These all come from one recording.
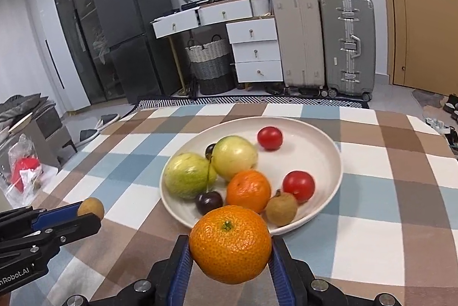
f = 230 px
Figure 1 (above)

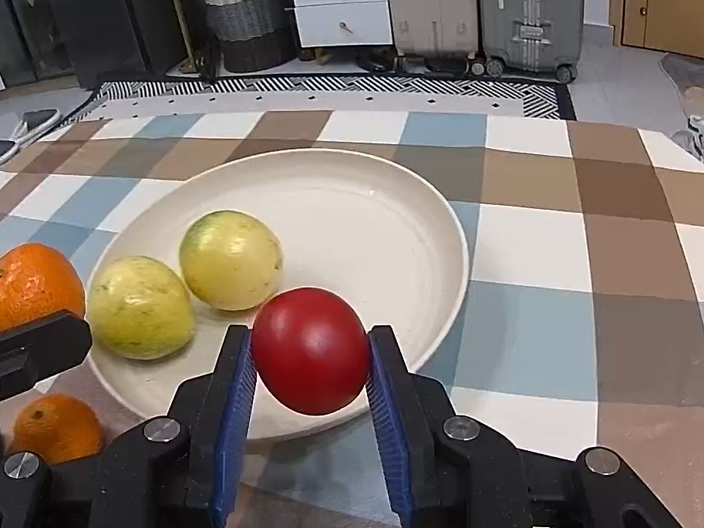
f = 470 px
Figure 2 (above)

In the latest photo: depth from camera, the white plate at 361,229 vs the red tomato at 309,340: farther
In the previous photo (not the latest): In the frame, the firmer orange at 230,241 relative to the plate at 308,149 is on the left.
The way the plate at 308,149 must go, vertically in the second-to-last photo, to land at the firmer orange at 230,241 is down.
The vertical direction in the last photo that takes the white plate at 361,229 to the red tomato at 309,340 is down.
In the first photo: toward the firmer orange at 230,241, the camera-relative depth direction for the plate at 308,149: closer
